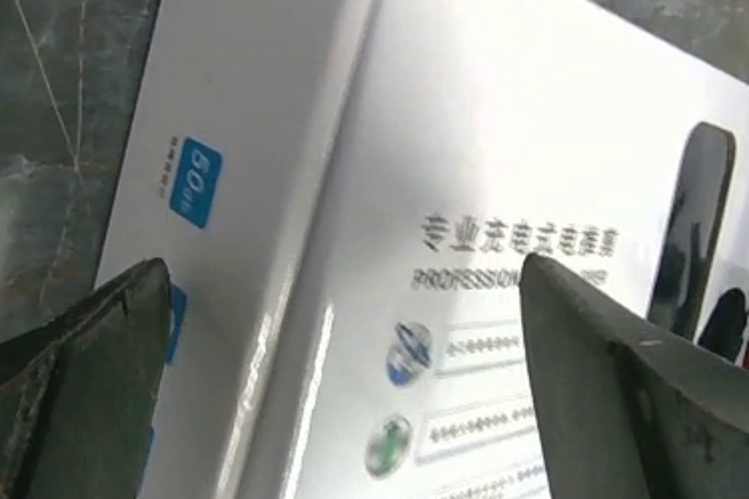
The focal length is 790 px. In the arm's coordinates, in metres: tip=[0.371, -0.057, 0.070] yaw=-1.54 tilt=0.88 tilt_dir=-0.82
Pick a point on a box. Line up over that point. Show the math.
Box: at (384, 112)
Going straight down, the gripper lands at: (344, 278)
Offset right in the picture: about 0.005 m
Offset up in the picture: about 0.033 m
Picture right, in the arm's axes = (cos(yaw), sin(yaw)) = (cos(-1.54), sin(-1.54)) = (0.031, -1.000)
Picture up, in the arm's axes = (-sin(yaw), cos(yaw)) = (1.000, 0.031)
Move = offset right * picture right + offset up * picture up = 0.005 * (0.031, -1.000) + 0.033 * (1.000, 0.031) = (0.033, -0.004) m
Target = tip + move = (0.371, -0.057) + (0.033, -0.004) = (0.404, -0.061) m
Length of the move = sqrt(0.033^2 + (-0.004)^2) = 0.033 m
Lined up already (within 0.02 m)? 0.033 >= 0.02, so no
